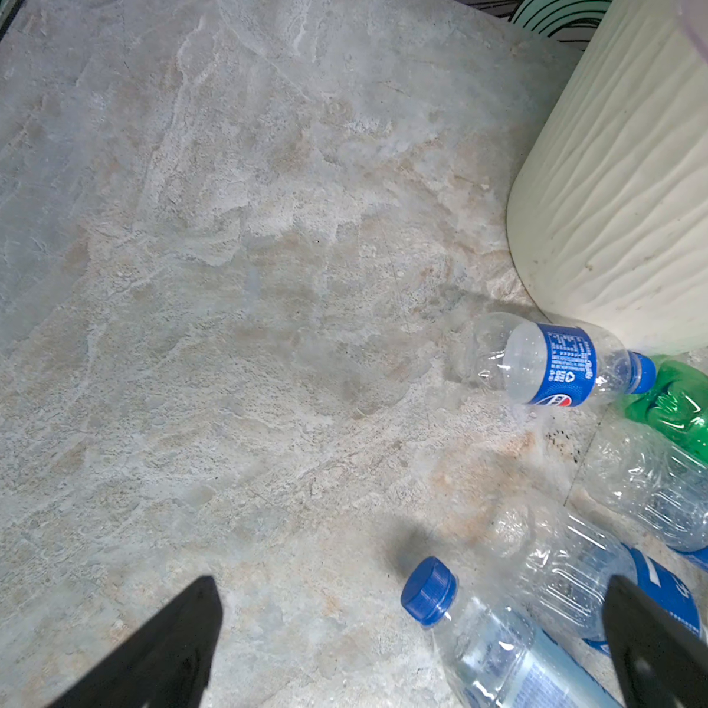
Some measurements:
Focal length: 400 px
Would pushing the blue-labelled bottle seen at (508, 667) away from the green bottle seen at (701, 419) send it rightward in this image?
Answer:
no
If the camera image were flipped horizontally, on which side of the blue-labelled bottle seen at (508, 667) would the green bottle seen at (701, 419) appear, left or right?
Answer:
left
